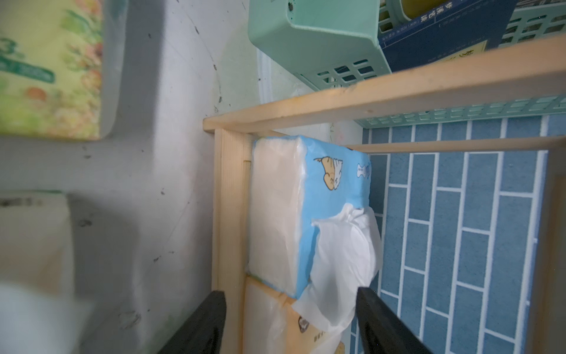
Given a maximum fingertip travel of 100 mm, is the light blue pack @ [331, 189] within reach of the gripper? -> Yes
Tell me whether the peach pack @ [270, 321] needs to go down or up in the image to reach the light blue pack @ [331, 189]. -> up
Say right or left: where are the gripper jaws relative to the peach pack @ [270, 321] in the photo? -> right
